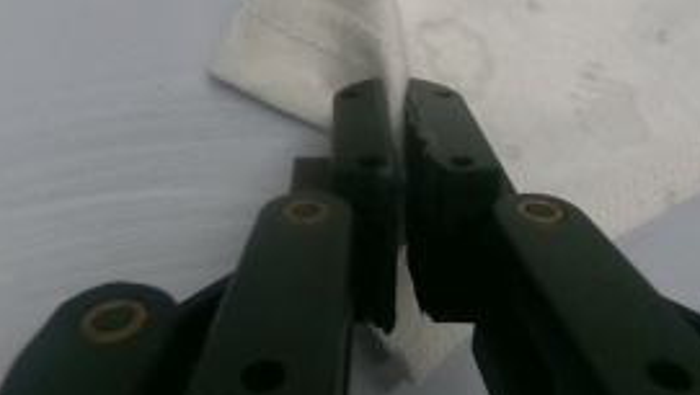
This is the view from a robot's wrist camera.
Q: How far does the camera sit from pixel (453, 212)?
A: about 3.3 inches
Q: How far does the camera sit from the sleeve cuff at pixel (324, 16)?
A: about 3.9 inches
Q: How far does the camera sit from pixel (42, 112)?
A: about 4.0 inches
